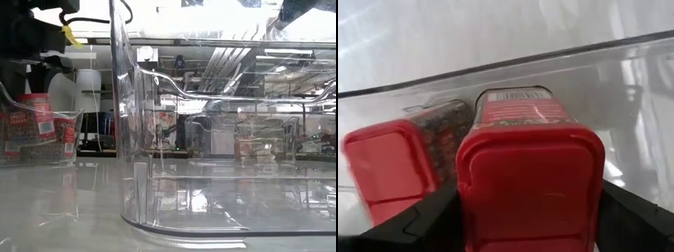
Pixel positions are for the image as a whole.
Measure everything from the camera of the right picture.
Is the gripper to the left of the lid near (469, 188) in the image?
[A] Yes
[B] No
[B] No
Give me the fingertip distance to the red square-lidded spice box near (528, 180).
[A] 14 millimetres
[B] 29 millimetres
[B] 29 millimetres
